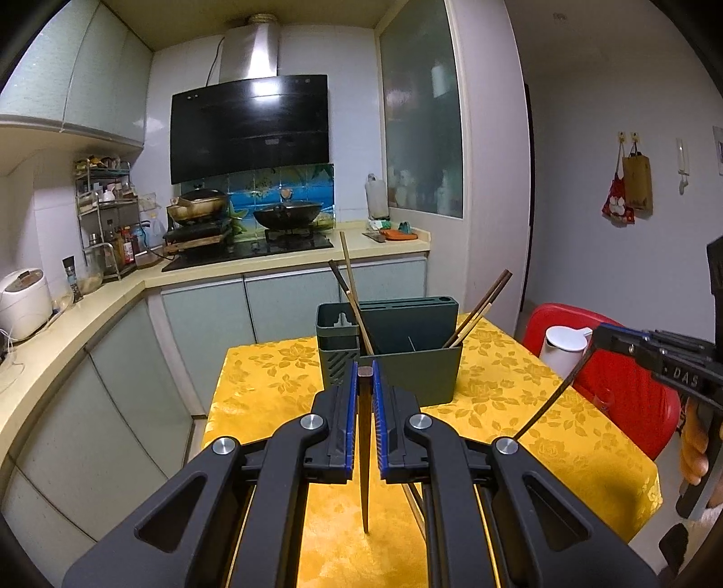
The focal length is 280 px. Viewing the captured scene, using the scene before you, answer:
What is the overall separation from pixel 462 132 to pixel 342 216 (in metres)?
0.913

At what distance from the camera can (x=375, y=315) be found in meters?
0.402

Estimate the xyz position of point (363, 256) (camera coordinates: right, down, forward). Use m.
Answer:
(0.008, -0.170, 1.076)

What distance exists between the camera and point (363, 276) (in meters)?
1.109

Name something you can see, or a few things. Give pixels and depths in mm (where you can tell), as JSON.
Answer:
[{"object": "brown chopstick", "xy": [364, 452]}, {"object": "yellow-clothed bench", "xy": [271, 385], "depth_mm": 491}]

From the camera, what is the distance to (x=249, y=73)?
1.016 metres

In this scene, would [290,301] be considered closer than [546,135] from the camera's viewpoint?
Yes

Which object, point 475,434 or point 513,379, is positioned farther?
point 513,379

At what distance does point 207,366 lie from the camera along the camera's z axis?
3.472 ft

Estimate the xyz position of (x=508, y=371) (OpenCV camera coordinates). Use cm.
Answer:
(29.5, 14.1, 49.1)

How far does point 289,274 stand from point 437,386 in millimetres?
761

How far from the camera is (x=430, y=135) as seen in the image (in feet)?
3.177

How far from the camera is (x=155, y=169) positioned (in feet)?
3.687

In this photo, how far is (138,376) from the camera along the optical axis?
73.0 centimetres

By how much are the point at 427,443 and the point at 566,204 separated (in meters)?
2.342

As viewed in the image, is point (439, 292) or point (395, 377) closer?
point (395, 377)

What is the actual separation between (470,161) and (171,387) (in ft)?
4.868

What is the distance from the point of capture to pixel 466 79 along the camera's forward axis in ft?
2.153
